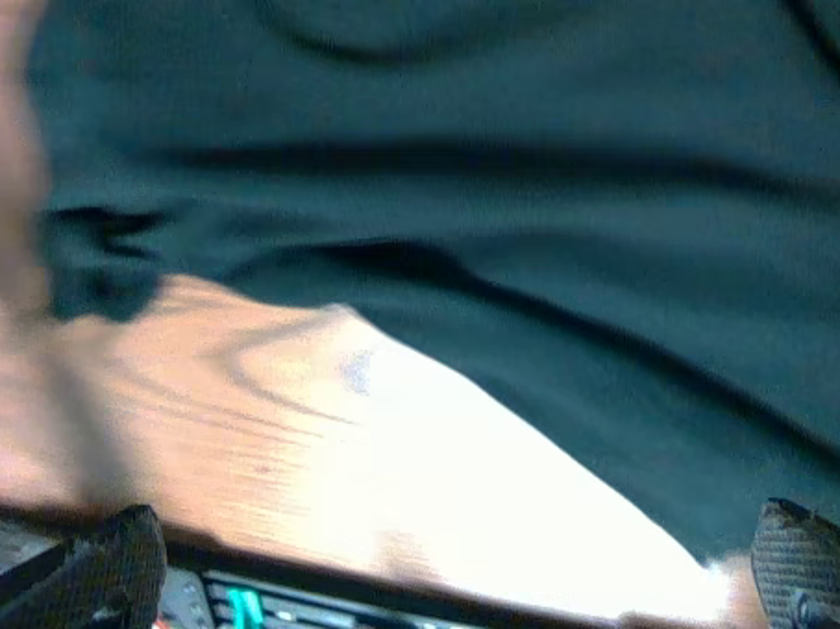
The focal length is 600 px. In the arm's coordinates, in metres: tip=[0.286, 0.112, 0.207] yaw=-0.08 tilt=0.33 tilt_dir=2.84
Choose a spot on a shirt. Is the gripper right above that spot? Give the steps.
Shirt: pixel (570, 221)
Going straight down, the gripper lands at: (601, 253)
Error right in the image ≈ -0.015 m
Error up in the image ≈ 0.015 m
Image right, in the arm's axes = (cos(yaw), sin(yaw)) = (cos(-0.08), sin(-0.08)) = (0.997, -0.080)
Image up, in the arm's axes = (-sin(yaw), cos(yaw)) = (0.080, 0.997)
Move = error right × image right + error up × image up = -0.015 × (0.997, -0.080) + 0.015 × (0.080, 0.997) = (-0.014, 0.016) m
Target = tip + move = (0.286, 0.112) + (-0.014, 0.016) = (0.272, 0.128) m
Distance to move = √((-0.014)² + 0.016²) = 0.021 m
Lined up (within 0.02 m)? 0.021 ≥ 0.02, so no
